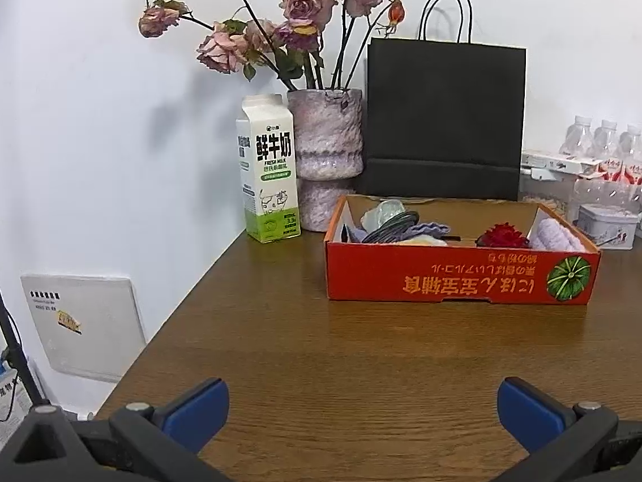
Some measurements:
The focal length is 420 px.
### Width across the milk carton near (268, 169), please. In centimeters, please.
about 8.8 centimeters

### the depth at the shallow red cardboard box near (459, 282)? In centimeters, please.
about 46.8 centimeters

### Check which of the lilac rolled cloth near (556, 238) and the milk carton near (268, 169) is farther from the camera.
the milk carton

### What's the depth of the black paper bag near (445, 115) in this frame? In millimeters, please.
about 625 millimeters

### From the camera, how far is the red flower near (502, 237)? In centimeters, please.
about 50.9 centimeters

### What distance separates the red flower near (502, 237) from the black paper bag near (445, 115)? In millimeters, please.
about 239 millimeters

